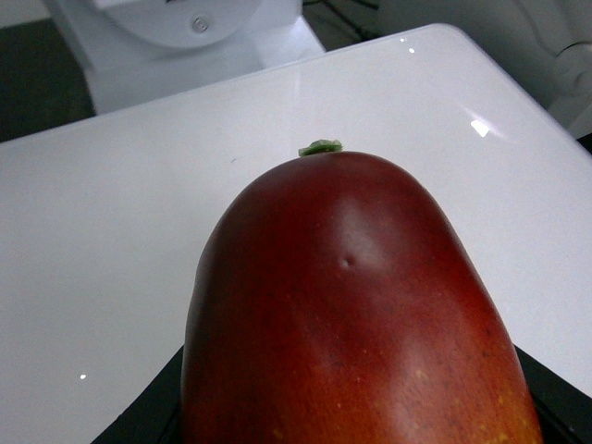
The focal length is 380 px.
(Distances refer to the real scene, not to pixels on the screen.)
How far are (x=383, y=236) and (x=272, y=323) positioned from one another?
0.03 m

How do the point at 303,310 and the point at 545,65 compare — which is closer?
the point at 303,310

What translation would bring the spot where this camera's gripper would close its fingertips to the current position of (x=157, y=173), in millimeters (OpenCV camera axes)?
(-90, -54, 106)

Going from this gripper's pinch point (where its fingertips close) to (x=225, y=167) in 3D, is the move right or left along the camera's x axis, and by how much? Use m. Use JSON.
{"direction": "left", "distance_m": 0.053}

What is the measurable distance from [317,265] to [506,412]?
1.43 inches

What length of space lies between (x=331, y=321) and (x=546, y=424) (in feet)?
0.14

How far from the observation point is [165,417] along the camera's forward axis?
6.4 centimetres

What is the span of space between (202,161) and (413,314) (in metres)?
0.17

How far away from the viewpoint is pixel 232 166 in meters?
0.21

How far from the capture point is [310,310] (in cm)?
6.2

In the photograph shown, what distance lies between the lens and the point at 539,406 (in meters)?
0.07

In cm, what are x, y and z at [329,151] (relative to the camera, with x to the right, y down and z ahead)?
(0.6, -1.9, 9.2)

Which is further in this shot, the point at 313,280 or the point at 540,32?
the point at 540,32

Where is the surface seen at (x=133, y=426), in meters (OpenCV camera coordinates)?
(-0.029, 0.033, 0.062)

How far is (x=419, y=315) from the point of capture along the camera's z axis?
2.46 inches

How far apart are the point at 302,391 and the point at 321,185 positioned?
0.04m

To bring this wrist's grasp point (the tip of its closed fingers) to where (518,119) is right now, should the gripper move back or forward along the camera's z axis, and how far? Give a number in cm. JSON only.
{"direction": "forward", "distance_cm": 13.7}

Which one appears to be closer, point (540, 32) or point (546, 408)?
point (546, 408)

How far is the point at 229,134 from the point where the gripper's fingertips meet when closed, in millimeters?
153

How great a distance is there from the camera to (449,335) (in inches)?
2.18

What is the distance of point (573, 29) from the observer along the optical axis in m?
0.23

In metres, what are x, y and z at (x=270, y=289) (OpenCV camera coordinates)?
(-0.006, 0.010, 0.064)

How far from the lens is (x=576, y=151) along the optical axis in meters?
0.23

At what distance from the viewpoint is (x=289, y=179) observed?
7.7 centimetres

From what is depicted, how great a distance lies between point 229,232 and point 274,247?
0.01 m
